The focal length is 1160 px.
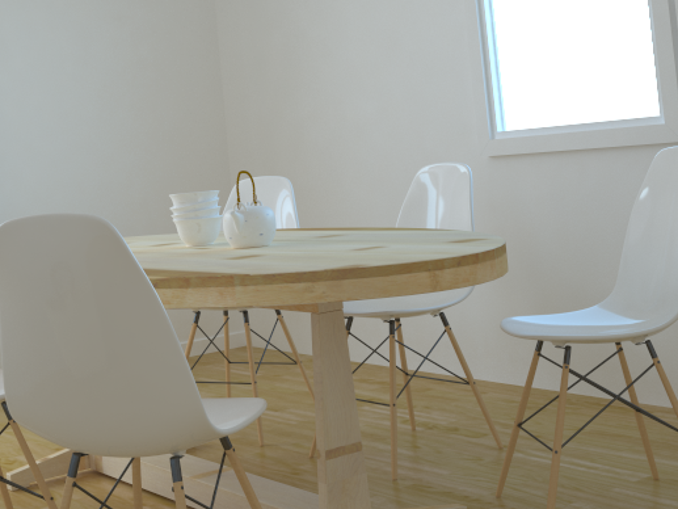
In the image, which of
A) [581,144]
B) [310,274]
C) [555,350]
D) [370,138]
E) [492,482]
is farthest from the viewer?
[370,138]

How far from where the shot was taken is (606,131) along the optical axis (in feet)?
13.6

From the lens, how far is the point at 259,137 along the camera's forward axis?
232 inches

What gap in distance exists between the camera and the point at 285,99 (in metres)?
5.69

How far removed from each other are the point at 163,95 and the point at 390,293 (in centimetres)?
372

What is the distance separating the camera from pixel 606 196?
425 cm

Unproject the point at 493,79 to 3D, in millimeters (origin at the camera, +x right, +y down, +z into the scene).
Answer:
(606, -685, 4565)

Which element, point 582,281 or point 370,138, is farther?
point 370,138

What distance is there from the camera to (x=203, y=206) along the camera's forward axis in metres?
3.39

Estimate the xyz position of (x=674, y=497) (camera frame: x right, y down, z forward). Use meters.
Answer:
(0.86, 0.62, 3.20)

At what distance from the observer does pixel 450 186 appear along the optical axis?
390 cm

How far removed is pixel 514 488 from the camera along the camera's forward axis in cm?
337

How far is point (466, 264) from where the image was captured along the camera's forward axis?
2488mm

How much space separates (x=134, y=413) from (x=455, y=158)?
293 cm

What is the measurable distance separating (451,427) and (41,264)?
2.34 meters

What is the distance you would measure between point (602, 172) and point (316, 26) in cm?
174

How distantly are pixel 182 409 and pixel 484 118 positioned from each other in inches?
109

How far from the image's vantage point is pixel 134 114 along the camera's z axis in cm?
578

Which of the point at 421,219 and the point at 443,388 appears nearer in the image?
the point at 421,219

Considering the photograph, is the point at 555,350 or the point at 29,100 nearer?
the point at 555,350

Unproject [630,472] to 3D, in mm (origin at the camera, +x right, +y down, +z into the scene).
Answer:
(806, 599, 3445)

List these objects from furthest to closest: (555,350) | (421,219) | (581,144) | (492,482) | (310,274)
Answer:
(555,350) > (581,144) > (421,219) > (492,482) > (310,274)

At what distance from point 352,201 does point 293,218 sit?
1.01 metres
